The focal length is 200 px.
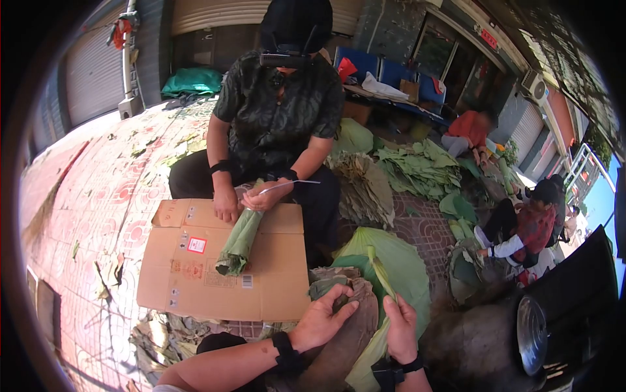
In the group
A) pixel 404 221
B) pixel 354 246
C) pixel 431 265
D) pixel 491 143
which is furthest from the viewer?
pixel 491 143

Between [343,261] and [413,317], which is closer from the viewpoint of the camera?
[413,317]

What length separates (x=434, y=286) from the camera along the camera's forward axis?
2.848 ft

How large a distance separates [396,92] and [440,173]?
82.7 centimetres

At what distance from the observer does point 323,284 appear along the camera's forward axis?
43.1cm

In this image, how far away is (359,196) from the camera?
1028 mm

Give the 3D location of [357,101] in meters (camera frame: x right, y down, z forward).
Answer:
(0.276, -0.951, 1.536)

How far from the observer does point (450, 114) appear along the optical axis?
1625 mm

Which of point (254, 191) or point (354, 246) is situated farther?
point (354, 246)

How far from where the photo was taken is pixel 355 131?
143.9 centimetres

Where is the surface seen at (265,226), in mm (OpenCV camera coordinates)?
(-182, 42, 579)

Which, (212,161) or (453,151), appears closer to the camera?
(212,161)

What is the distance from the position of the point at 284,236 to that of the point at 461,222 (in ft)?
3.751

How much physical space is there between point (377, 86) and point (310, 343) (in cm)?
188.4

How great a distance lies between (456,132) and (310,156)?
1502 millimetres

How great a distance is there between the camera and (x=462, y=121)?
1298mm

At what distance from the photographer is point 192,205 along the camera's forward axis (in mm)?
555

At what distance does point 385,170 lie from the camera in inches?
54.72

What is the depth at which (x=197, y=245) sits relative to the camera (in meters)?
0.489

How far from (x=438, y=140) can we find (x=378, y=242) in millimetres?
1573

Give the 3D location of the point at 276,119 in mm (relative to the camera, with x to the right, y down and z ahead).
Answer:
(-148, -274, 535)

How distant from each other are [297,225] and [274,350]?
1.374 ft

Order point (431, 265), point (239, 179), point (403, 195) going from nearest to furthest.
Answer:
1. point (239, 179)
2. point (431, 265)
3. point (403, 195)
